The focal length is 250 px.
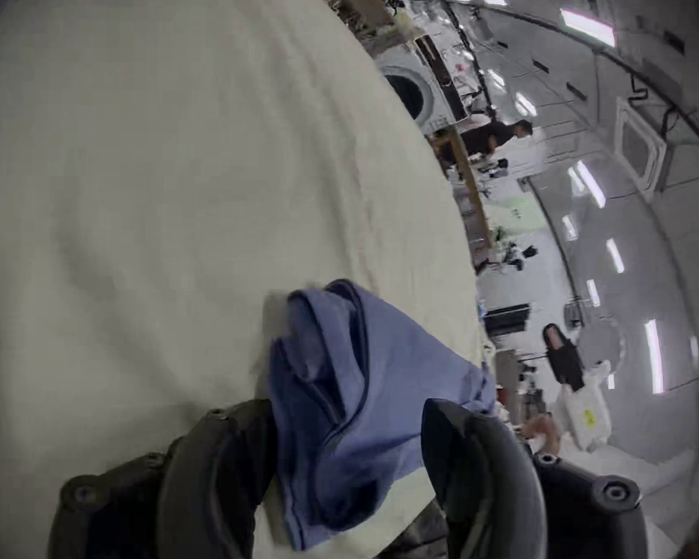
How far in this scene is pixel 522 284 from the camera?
4233 millimetres

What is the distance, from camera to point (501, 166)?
3684 millimetres

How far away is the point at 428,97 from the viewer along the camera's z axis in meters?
1.133

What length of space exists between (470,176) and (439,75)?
2.556 feet

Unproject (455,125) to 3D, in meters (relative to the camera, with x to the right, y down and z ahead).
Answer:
(0.648, -0.953, 1.279)

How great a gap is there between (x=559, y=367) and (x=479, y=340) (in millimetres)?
538

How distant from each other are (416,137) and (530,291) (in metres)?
4.833

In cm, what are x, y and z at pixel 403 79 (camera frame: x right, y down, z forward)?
(29.1, -108.4, 106.9)

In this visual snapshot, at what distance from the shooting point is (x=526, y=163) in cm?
528.9

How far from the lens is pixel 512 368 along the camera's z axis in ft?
10.028

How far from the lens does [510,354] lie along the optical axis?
3.146 metres

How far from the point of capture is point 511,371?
10.000 ft

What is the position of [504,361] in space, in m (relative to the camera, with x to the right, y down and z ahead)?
(2.299, 1.198, 3.158)

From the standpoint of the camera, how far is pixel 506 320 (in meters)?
5.556

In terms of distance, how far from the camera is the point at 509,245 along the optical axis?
3833mm
